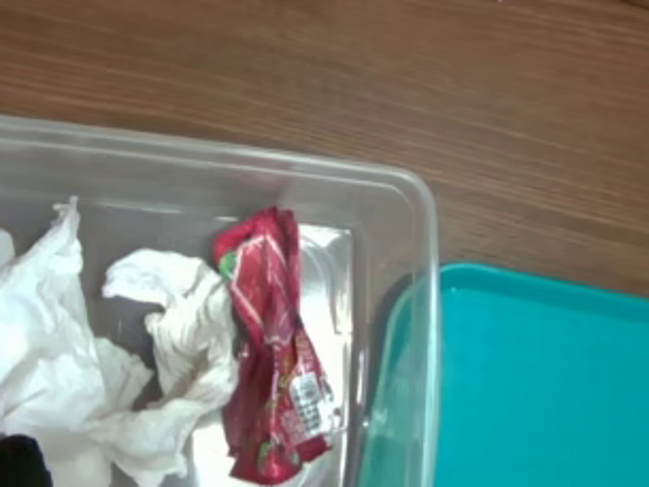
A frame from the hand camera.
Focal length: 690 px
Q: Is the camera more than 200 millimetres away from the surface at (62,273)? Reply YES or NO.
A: YES
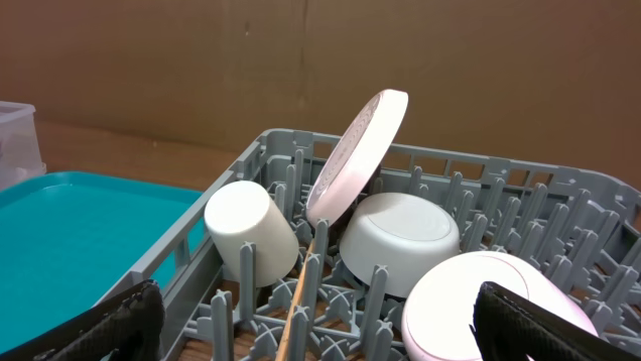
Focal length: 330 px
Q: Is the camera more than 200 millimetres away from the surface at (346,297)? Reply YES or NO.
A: YES
